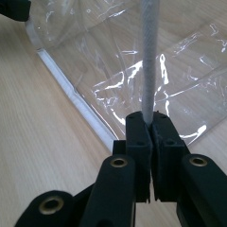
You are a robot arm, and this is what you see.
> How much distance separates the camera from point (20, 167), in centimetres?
17.8
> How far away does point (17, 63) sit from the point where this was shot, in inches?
10.1
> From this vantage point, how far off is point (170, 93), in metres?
0.190
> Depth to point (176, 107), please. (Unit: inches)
7.1
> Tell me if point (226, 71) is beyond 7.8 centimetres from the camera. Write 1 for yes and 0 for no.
1
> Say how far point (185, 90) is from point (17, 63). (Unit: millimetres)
198
